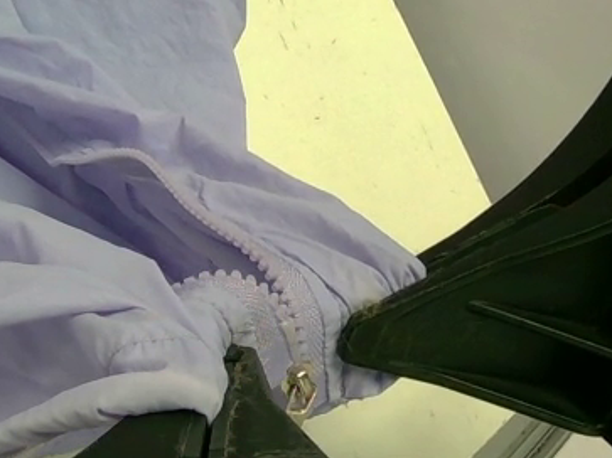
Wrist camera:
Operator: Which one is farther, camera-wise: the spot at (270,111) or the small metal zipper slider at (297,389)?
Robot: spot at (270,111)
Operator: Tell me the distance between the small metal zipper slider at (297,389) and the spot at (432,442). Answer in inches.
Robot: 14.5
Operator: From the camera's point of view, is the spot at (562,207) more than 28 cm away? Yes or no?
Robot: no
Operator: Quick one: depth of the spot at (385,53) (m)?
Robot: 0.649
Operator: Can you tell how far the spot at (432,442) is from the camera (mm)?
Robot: 501
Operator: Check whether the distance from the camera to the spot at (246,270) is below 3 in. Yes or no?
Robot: no
